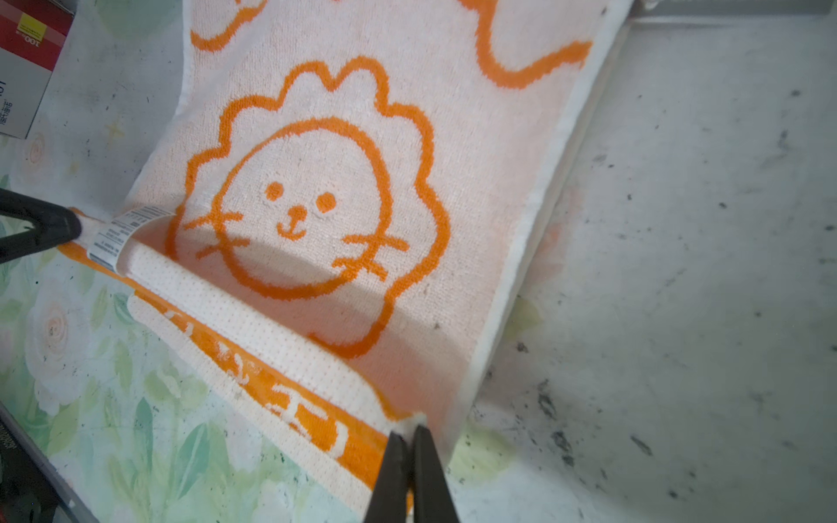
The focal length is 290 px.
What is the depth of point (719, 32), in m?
0.107
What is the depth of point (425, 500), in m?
0.063
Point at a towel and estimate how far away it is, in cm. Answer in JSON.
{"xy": [350, 168], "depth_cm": 14.9}
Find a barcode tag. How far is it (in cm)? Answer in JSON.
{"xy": [111, 238], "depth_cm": 15.0}
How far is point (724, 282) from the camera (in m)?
0.103
